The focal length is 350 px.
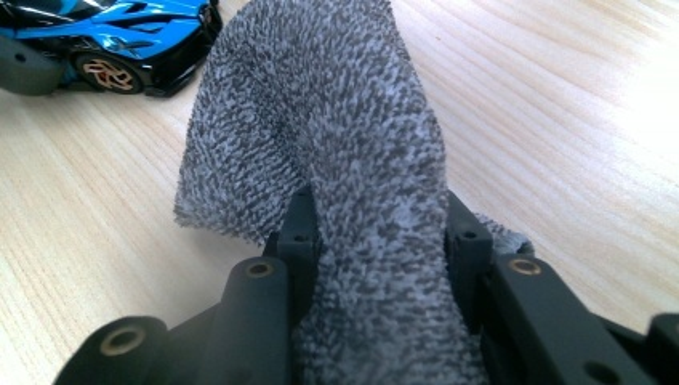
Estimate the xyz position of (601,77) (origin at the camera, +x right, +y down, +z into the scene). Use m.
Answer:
(0.109, -0.047, 0.143)

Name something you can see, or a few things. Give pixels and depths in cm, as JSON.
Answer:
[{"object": "car", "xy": [112, 39], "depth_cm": 13.2}, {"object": "cloth", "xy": [321, 121], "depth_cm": 8.4}]

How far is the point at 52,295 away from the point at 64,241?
18 millimetres

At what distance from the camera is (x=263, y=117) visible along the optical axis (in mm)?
98

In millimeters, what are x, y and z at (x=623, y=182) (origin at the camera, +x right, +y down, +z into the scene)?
(102, -4, 124)

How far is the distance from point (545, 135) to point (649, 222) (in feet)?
0.145

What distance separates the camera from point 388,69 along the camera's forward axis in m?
0.077

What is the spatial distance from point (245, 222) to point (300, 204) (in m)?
0.017

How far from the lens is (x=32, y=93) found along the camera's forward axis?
13.5cm

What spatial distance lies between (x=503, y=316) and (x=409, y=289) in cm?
1.7

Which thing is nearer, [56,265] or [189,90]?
[56,265]

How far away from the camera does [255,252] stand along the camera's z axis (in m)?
0.095

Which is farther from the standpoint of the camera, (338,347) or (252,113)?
(252,113)

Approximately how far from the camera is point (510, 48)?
15.1 cm

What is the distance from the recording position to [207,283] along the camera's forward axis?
0.111m

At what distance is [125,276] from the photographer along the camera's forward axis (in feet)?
0.367

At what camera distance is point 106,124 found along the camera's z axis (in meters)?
0.136

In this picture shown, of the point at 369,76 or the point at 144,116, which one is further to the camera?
the point at 144,116
